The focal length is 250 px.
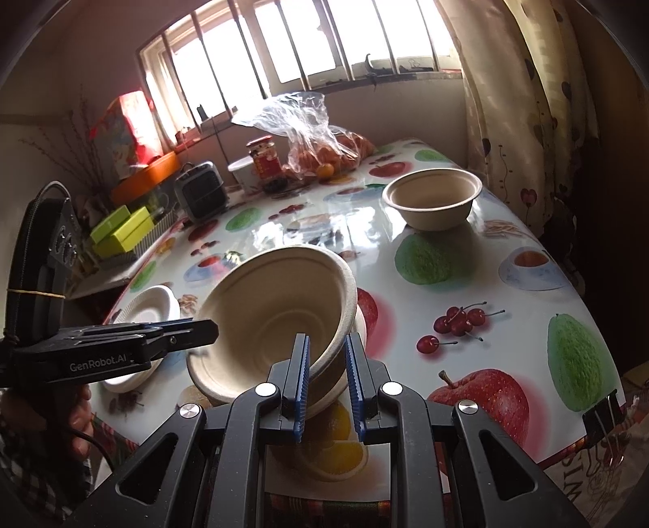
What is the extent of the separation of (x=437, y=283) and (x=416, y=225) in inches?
3.33

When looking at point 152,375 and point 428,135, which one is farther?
point 428,135

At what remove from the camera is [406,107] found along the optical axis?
23.94 inches

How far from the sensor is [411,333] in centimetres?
20.2

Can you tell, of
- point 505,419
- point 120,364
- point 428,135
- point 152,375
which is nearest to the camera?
point 120,364

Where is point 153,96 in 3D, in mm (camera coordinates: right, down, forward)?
(-658, -694, 604)

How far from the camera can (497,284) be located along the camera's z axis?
0.202 m

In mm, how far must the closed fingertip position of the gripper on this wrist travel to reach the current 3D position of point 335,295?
54

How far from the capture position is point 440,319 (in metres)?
0.201

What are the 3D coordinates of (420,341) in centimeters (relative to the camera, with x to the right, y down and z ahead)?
(8.0, 5.5, 19.3)

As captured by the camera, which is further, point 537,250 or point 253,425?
point 537,250

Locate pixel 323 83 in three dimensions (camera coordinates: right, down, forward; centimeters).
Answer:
(-0.2, -61.5, 63.1)

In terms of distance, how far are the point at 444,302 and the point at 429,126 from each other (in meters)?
0.683

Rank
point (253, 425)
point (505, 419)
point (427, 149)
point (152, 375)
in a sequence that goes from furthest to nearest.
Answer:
point (427, 149)
point (152, 375)
point (505, 419)
point (253, 425)

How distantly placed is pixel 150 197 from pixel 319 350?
0.852m

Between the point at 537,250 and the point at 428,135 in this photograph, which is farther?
the point at 428,135

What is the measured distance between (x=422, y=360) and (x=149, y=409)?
0.286 m

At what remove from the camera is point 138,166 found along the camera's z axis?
61.9 cm

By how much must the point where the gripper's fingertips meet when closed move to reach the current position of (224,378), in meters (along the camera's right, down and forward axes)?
(-0.073, 0.038, 0.029)

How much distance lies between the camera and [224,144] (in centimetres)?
75.1

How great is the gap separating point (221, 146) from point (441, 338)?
35.25 inches

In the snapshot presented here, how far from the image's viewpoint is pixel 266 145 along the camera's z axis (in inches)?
19.67

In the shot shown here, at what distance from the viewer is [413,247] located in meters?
0.284

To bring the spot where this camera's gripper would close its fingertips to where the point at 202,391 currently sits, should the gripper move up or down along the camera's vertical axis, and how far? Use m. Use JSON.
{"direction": "down", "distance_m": 0.035}

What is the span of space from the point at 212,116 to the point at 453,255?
88.2 cm

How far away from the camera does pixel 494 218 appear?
10.60 inches

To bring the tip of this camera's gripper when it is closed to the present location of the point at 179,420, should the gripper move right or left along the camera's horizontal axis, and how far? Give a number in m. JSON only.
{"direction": "left", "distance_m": 0.046}
